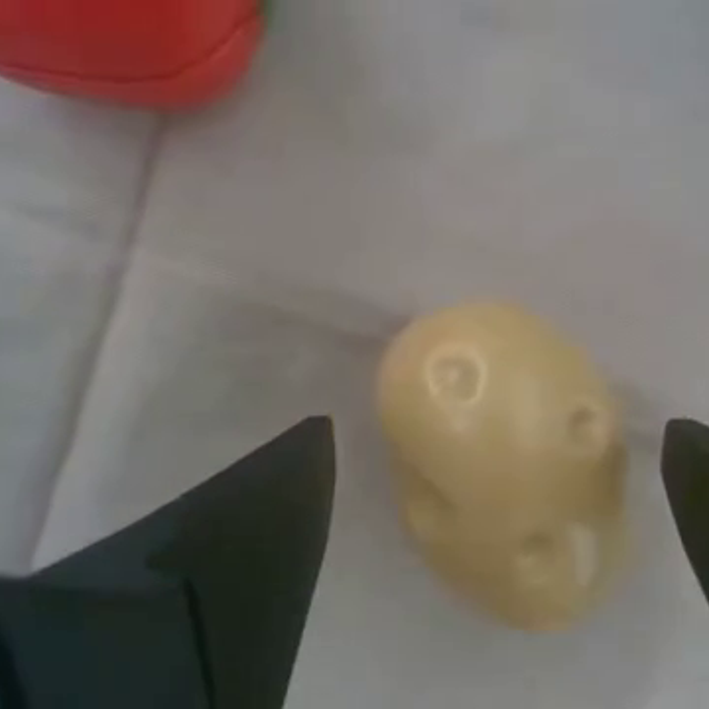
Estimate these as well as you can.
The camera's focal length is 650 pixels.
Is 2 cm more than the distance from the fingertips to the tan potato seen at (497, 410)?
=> yes
